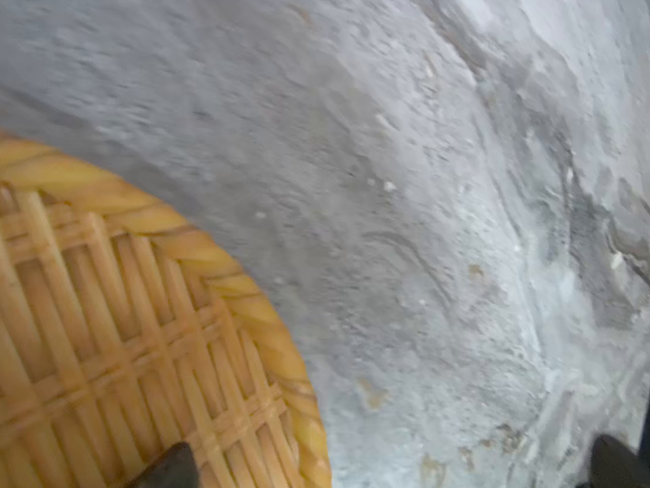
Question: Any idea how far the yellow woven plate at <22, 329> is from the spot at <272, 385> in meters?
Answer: 0.056 m.

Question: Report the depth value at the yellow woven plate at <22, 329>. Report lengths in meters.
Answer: 0.092 m.

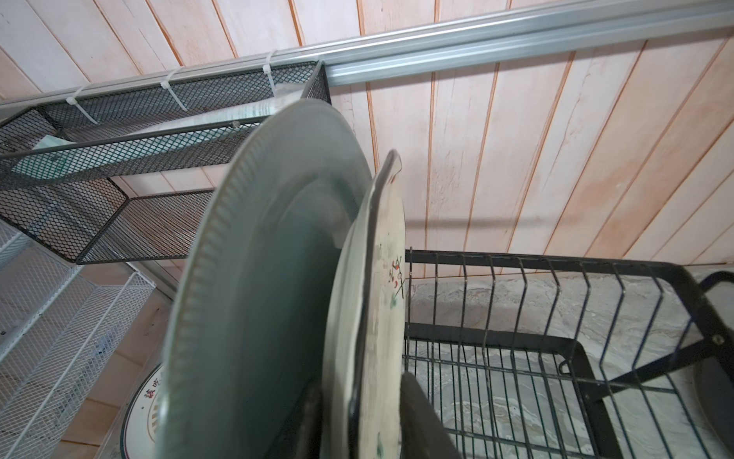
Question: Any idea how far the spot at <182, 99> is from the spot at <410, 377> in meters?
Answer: 0.326 m.

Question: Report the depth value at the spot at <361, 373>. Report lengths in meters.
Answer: 0.070 m.

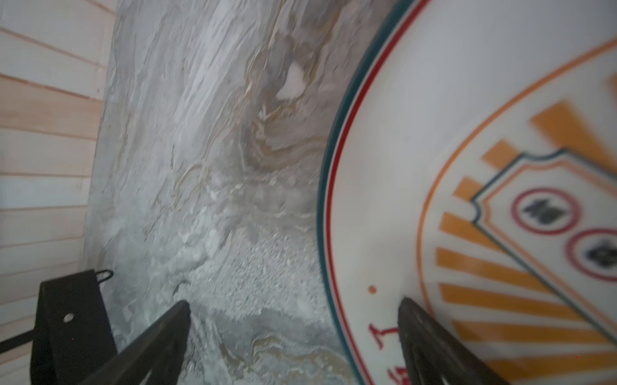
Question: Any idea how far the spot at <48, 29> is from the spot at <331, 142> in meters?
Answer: 0.396 m.

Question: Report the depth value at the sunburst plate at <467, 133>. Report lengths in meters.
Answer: 0.080 m.

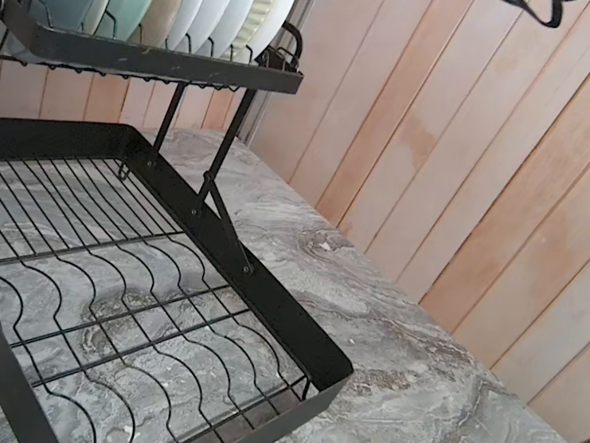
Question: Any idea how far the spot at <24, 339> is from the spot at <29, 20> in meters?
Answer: 0.251 m.

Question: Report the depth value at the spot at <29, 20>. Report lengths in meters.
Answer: 0.296 m.

